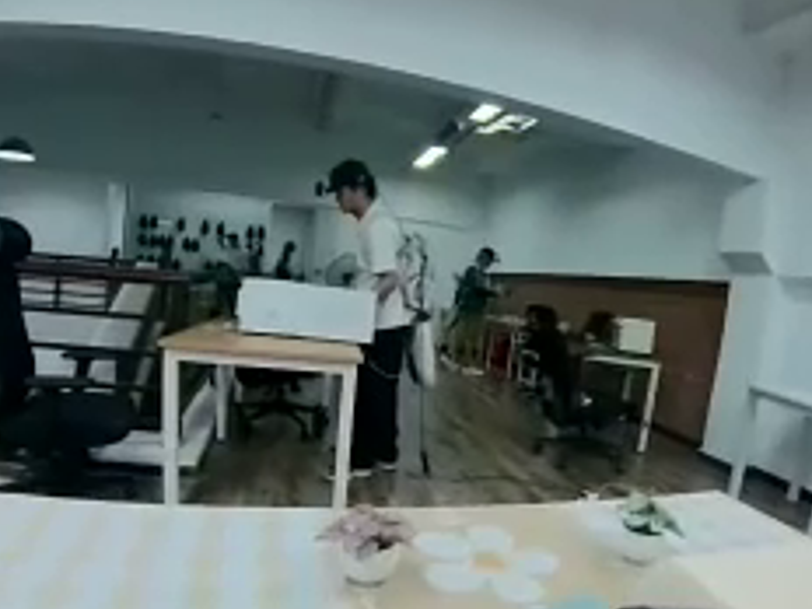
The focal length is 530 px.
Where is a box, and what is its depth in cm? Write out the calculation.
Location: (274, 309)
Edge pixels: (238, 305), (374, 317)
Size in pixels = √((374 - 238)² + (317 - 305)²) = 137 px
Real size ≈ 62.0 cm
Depth = focal length · real size / size in pixels = 530 · 62.0 / 137 = 239.9 cm
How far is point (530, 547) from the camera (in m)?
0.646
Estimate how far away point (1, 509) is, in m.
0.503
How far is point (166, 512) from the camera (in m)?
0.587
